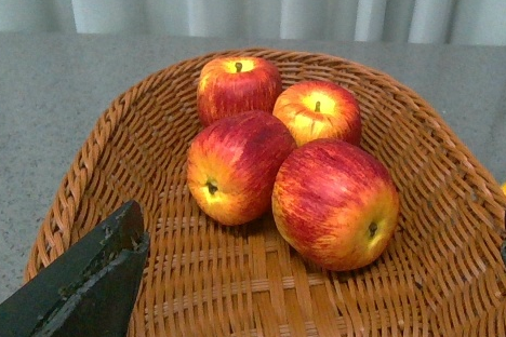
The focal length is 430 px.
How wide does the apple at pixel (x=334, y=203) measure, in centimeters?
7.4
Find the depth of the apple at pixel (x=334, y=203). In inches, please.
8.8
